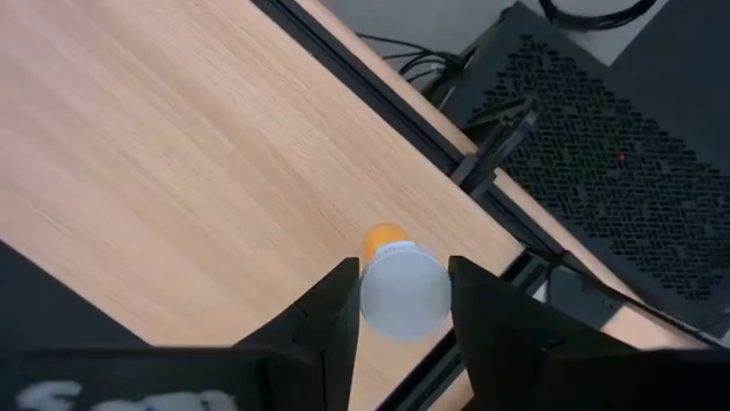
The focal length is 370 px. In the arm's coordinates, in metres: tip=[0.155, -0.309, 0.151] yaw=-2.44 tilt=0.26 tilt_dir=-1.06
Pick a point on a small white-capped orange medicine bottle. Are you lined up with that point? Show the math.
Small white-capped orange medicine bottle: at (398, 289)
Going straight down, the gripper lands at: (402, 270)
Offset right in the picture ≈ -0.002 m
Offset up in the picture ≈ -0.004 m
Picture right, in the arm's axes = (cos(yaw), sin(yaw)) = (cos(-2.44), sin(-2.44)) = (-0.764, -0.645)
Picture up, in the arm's axes = (-sin(yaw), cos(yaw)) = (0.645, -0.764)
Move = offset right × picture right + offset up × picture up = -0.002 × (-0.764, -0.645) + (-0.004) × (0.645, -0.764) = (-0.001, 0.004) m
Goal = tip + move = (0.155, -0.309) + (-0.001, 0.004) = (0.154, -0.305) m
Distance to move = √((-0.001)² + 0.004²) = 0.004 m
Lined up (within 0.02 m)? 0.004 < 0.02, so yes
